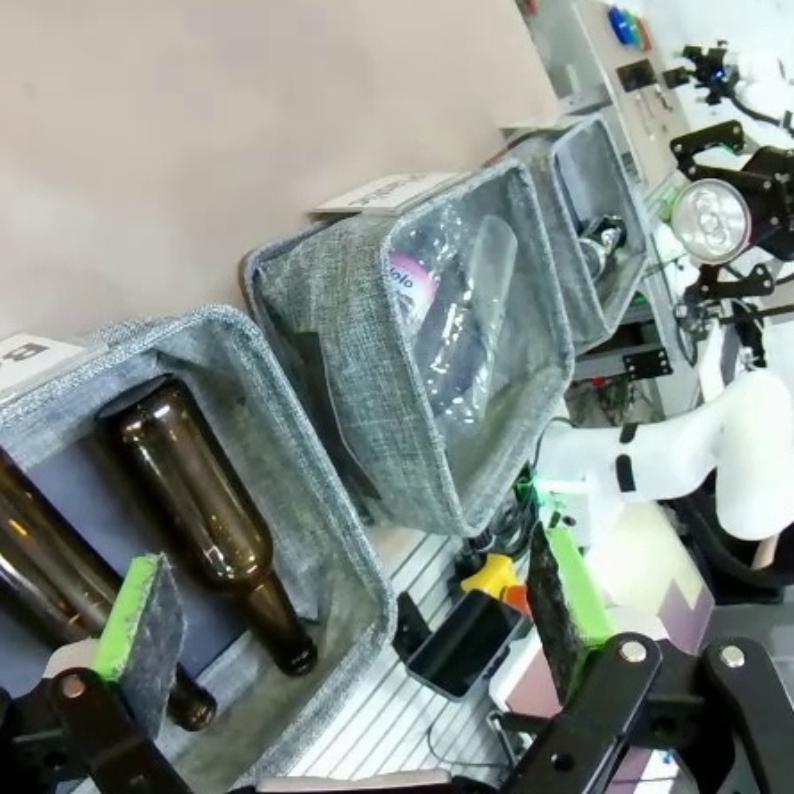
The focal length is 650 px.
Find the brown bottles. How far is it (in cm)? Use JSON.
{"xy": [184, 512], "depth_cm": 33.3}
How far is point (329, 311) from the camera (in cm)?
38.6
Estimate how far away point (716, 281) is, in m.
0.393
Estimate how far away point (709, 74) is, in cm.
147.2
